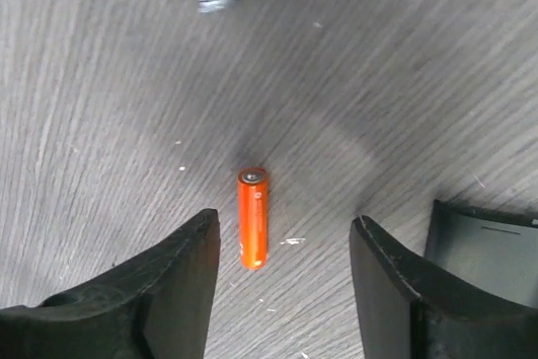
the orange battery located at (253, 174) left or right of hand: Left
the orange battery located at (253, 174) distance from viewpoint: 154 millimetres
